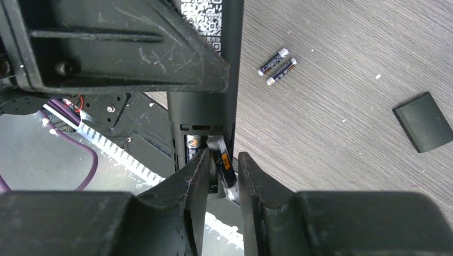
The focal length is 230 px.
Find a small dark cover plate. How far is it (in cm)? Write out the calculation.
Location: (419, 114)
Edge pixels: (410, 100), (438, 147)
Apparent size = √((438 - 410)² + (147 - 100)²) = 55 px
True size ≈ 6.5 cm
Distance from the camera = focal length × true size / apparent size = 230 × 6.5 / 55 = 27.2 cm
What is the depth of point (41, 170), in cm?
42.5
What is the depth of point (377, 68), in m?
0.262
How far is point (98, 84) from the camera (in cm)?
10.3
